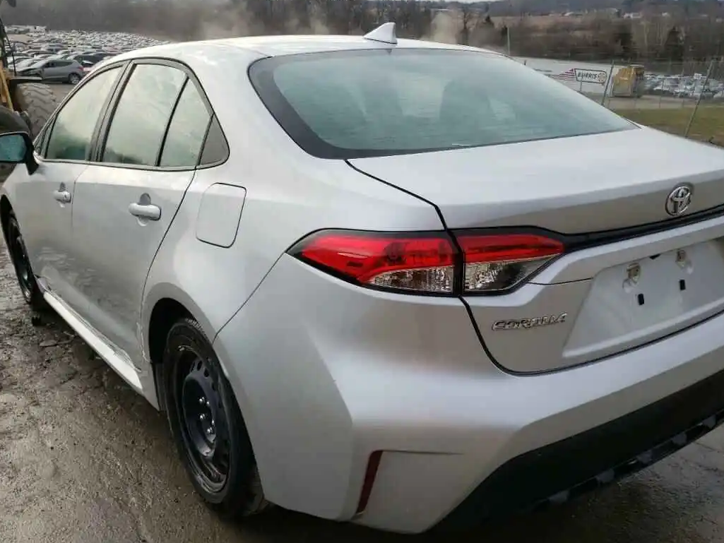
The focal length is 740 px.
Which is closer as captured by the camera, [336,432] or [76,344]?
[336,432]

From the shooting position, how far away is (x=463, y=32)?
3263 cm

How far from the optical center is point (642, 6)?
4492 cm

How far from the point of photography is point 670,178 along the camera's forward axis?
81.1 inches

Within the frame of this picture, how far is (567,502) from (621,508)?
0.87 metres

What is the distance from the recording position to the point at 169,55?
2943 mm

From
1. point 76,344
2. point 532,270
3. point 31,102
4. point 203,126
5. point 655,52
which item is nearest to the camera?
point 532,270

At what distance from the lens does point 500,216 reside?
180cm

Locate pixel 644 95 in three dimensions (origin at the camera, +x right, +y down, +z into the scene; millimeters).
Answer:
(8709, -5416, 22676)

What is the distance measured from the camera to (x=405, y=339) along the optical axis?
1810mm

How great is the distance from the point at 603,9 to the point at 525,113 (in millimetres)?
46892

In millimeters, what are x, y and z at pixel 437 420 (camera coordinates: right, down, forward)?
(186, 366, 1801)

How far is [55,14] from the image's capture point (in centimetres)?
5002

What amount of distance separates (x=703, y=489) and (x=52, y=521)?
2.47m

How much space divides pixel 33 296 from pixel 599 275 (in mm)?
3937

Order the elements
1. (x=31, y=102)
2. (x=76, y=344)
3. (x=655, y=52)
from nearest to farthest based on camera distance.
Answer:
(x=76, y=344)
(x=31, y=102)
(x=655, y=52)

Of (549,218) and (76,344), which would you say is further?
(76,344)

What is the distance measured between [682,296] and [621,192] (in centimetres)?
44

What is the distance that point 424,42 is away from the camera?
3.27 meters

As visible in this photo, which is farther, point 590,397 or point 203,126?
point 203,126

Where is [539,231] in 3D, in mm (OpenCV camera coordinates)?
(442, -98, 1822)

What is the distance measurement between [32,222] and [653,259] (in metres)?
3.32

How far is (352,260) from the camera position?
184cm
